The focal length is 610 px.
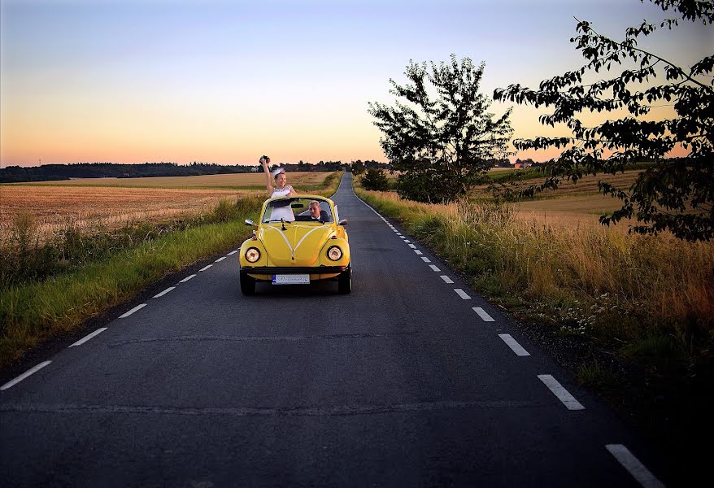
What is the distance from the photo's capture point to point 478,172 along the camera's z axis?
27875mm

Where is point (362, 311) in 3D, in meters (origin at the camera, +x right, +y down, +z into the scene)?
(0.07, 0.94, 8.48)

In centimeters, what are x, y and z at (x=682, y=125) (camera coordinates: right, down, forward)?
(326, -118, 614)

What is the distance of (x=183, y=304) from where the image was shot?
896cm

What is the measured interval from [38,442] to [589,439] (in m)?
3.53

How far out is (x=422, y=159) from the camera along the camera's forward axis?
2891cm

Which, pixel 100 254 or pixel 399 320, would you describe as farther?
pixel 100 254

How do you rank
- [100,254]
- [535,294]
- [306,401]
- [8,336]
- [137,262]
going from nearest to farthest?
[306,401] < [8,336] < [535,294] < [137,262] < [100,254]

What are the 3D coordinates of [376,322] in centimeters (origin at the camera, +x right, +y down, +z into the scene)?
(24, 99, 775)

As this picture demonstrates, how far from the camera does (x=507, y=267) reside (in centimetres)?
1127

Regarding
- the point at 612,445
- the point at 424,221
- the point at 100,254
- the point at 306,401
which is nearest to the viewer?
the point at 612,445

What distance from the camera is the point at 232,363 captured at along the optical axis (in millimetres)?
5840

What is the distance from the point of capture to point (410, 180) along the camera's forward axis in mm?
29125

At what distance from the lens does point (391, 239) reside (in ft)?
66.3

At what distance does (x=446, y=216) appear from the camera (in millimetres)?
19828

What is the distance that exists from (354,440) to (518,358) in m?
2.59

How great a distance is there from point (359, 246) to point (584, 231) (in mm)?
6569

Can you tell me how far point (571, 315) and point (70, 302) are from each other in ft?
21.5

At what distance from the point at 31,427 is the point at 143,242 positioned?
12.3 metres

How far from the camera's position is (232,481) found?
133 inches

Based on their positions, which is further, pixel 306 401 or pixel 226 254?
pixel 226 254

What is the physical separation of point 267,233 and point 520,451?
6.65 meters

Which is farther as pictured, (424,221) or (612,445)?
(424,221)
